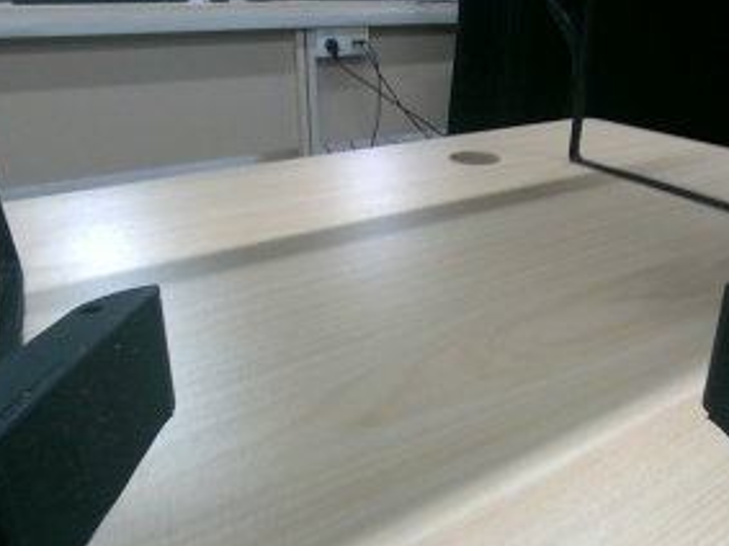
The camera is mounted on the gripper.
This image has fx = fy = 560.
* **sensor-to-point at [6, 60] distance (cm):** 136.5
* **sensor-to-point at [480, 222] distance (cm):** 41.7
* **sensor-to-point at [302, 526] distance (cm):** 18.2
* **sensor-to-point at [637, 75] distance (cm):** 113.8
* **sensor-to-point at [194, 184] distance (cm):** 52.7
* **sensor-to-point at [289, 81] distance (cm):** 164.5
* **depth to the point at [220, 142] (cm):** 163.7
